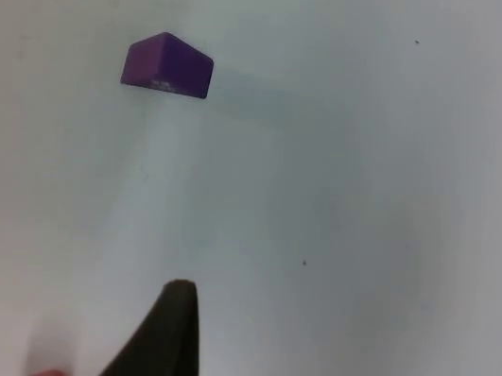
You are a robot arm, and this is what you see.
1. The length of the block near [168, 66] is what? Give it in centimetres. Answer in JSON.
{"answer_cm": 5.7}
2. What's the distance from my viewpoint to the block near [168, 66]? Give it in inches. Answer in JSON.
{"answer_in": 14.2}
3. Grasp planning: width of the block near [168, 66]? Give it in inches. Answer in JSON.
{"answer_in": 1.4}
